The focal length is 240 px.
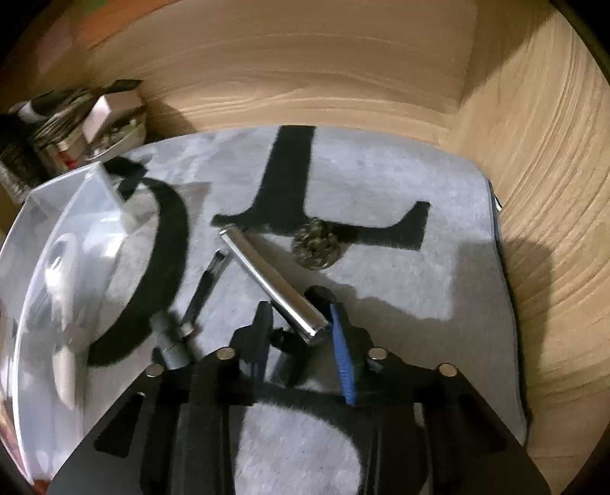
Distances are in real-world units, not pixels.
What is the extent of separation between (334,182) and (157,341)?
0.607 ft

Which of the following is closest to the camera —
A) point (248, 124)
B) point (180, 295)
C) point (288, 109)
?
point (180, 295)

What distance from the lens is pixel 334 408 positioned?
0.106 meters

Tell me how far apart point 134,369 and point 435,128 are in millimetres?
393

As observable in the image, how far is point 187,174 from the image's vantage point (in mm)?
212

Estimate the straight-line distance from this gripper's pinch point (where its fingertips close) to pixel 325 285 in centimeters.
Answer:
2.9

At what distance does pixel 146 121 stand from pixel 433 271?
0.411 m

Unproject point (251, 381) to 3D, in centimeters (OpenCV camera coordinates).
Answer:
(-1.6, 4.3, 6.9)

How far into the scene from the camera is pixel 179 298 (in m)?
0.145

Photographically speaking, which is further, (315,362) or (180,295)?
(180,295)

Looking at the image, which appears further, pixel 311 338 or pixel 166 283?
pixel 166 283

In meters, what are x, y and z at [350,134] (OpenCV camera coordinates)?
(0.054, -0.124, 0.220)

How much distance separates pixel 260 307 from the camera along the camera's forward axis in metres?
0.113

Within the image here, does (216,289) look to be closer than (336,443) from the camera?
No

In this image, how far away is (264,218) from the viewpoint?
17.8 cm

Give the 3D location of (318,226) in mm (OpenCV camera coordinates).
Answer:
(12, -16, 140)

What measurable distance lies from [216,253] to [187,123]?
24.4 cm

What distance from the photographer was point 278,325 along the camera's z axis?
0.134 metres

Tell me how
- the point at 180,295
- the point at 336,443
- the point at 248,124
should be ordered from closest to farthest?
the point at 336,443
the point at 180,295
the point at 248,124

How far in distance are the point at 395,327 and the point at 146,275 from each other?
0.181m

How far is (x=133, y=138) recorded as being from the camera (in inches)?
9.01

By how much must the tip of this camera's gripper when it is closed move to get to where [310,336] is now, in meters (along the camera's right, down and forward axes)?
(0.004, 0.003, -0.024)

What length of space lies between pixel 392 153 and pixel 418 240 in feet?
0.304

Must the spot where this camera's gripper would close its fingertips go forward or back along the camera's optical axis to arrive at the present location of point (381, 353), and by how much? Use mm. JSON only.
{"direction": "back", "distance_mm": 53}

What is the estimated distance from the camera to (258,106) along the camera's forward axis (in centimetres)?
25.6

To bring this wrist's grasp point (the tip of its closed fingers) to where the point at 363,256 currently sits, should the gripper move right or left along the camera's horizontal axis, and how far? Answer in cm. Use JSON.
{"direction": "right", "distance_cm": 4.3}

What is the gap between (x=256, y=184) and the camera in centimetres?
19.8
